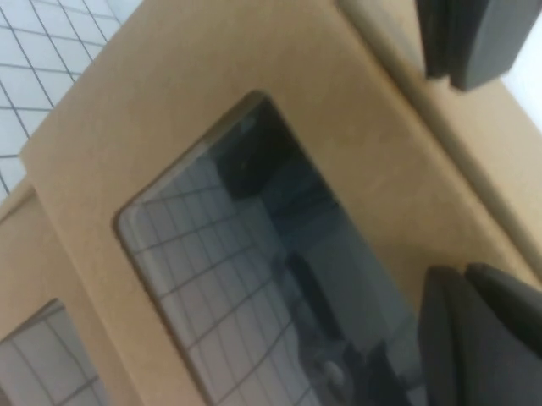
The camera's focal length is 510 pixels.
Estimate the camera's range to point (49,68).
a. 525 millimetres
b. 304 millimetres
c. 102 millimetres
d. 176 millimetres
a
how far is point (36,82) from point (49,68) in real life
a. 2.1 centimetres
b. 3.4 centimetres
b
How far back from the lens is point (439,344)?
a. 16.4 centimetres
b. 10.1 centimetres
b
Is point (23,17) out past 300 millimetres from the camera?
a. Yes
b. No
a
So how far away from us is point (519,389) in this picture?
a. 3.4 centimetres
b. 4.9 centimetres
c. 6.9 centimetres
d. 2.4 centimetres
c
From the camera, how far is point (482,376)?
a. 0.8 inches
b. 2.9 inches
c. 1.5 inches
b
